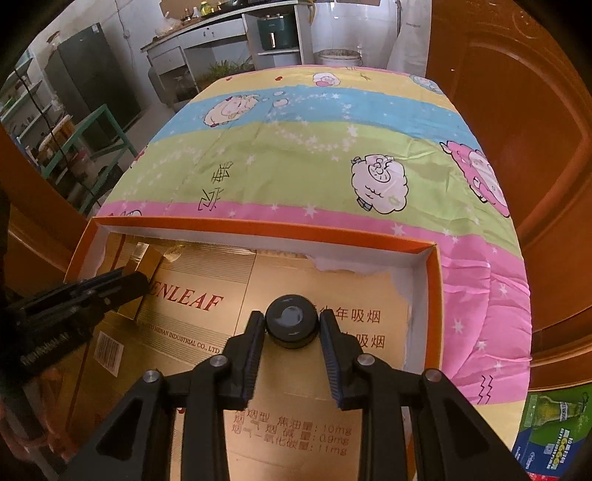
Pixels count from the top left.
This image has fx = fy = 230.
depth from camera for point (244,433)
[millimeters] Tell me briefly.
100 mm or so.

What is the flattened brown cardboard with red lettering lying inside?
It is lying inside an open box with an orange rim.

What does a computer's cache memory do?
Stores frequently used data for quick access

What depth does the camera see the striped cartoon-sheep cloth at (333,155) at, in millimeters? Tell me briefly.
The depth is 192 mm.

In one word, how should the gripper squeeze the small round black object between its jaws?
Gently

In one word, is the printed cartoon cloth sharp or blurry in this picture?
Sharp

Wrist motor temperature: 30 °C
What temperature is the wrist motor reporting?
The wrist motor is reporting 30 °C.

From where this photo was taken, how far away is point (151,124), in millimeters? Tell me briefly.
Roughly 1525 mm from the viewpoint.

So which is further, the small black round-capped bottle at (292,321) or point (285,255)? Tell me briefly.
That's point (285,255).

